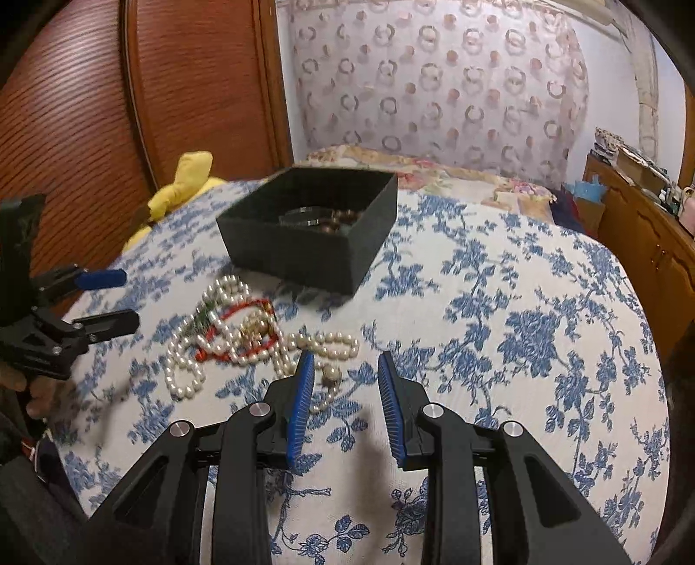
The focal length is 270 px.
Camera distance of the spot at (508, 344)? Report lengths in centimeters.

15.9 cm

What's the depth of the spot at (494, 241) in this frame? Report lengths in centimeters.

24.4 cm

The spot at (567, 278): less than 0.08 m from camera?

no

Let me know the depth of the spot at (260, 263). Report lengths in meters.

0.222 m

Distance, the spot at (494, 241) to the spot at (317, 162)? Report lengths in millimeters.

1197 mm

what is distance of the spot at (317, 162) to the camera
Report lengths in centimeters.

123.3 cm

